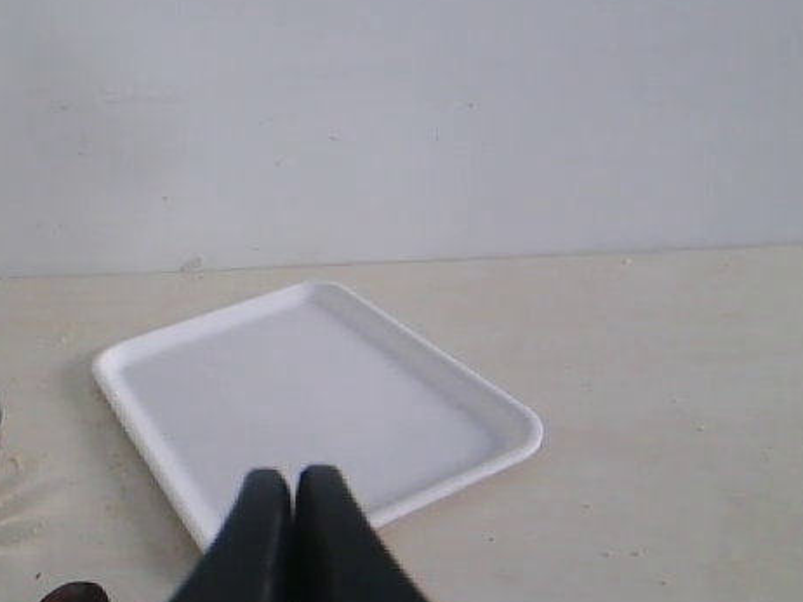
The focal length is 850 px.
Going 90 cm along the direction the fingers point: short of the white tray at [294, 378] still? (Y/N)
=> N.
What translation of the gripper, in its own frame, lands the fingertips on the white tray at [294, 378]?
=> Right: 0.4 cm, down: 16.9 cm and forward: 39.8 cm.
